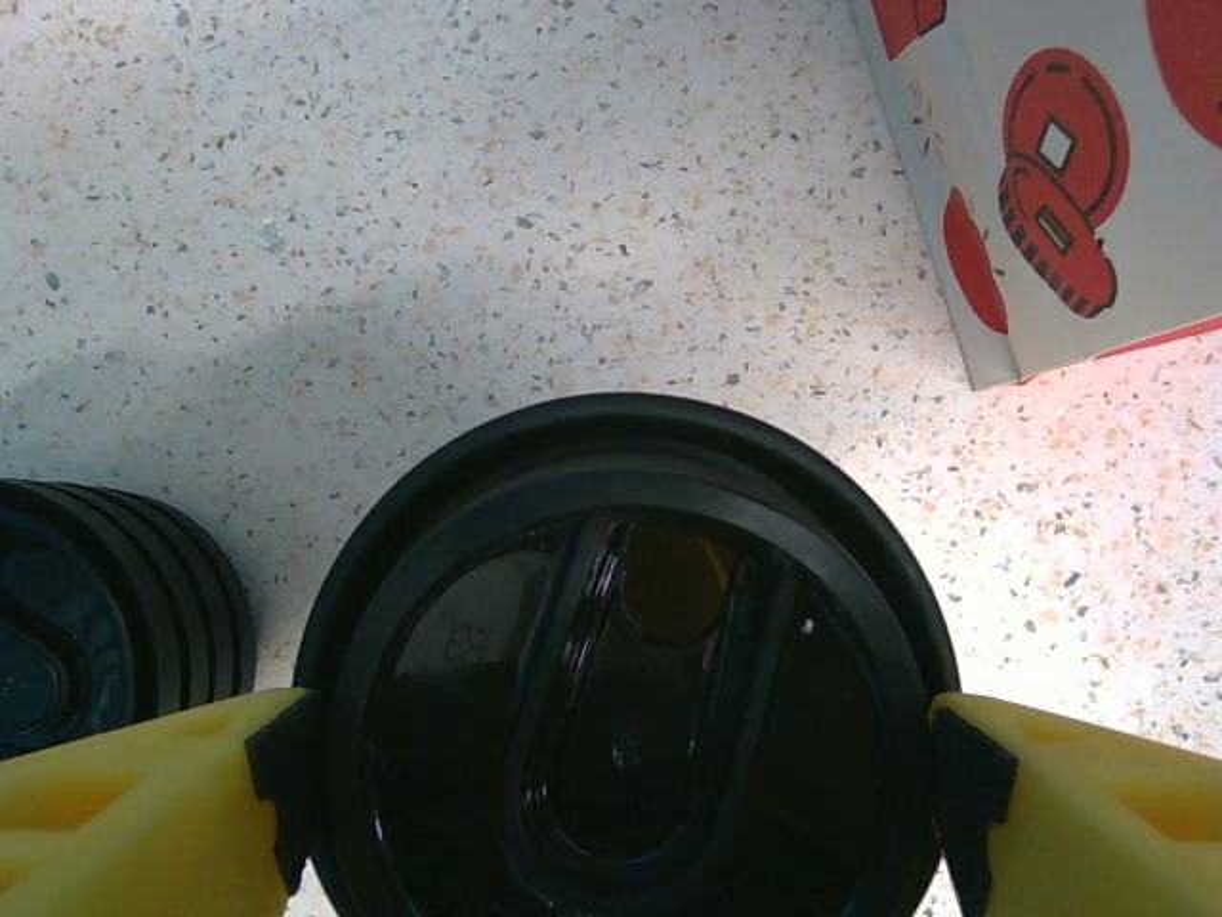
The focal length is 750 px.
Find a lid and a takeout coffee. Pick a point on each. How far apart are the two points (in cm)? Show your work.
Lid: pixel (631, 554), depth: about 8.6 cm
Takeout coffee: pixel (621, 671), depth: about 8.7 cm
Offset in the image plane: about 1.4 cm
Depth offset = 8.7 - 8.6 = 0.1 cm
Total distance = sqrt(offset in the image plane^2 + depth offset^2) = sqrt(1.4^2 + 0.1^2) = 1.4 cm
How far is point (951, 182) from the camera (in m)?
0.190
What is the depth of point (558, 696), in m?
0.086
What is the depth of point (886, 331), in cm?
21.1
